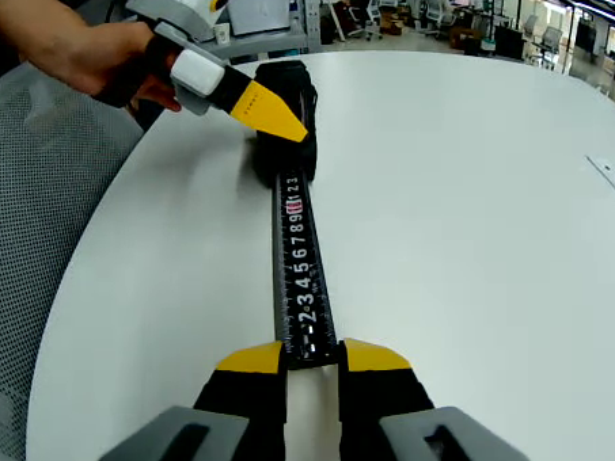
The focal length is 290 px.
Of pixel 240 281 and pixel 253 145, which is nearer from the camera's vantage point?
pixel 240 281

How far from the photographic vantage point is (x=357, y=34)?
3.754 meters

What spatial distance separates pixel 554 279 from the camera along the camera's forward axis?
14.2cm

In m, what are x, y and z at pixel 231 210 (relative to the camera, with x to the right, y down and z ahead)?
(-0.058, -0.015, 0.215)

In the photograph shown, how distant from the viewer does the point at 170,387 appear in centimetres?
12.6

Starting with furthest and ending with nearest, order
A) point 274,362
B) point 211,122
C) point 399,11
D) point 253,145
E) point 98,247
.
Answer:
point 399,11 > point 211,122 > point 253,145 > point 98,247 > point 274,362

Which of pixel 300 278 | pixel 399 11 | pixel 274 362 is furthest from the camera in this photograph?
pixel 399 11

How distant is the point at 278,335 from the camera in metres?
0.144

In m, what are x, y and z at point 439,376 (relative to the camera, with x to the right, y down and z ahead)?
(0.065, 0.075, 0.121)

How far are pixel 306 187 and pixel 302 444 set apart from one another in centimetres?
16.2

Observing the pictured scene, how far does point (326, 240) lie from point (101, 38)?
239mm

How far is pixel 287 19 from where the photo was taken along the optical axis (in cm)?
97.0

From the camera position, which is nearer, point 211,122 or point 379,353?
point 379,353

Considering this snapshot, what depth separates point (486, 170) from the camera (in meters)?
0.224

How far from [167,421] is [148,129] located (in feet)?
1.374

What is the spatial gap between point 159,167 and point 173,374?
0.714ft

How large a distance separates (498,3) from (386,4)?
230.5cm

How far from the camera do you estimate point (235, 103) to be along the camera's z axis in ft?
0.578

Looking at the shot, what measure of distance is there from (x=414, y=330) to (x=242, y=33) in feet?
4.135

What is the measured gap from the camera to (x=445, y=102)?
0.325 m

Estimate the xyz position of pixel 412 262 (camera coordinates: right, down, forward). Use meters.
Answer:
(0.065, 0.021, 0.169)

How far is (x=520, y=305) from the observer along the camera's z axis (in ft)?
0.448

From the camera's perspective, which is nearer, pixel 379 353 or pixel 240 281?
pixel 379 353
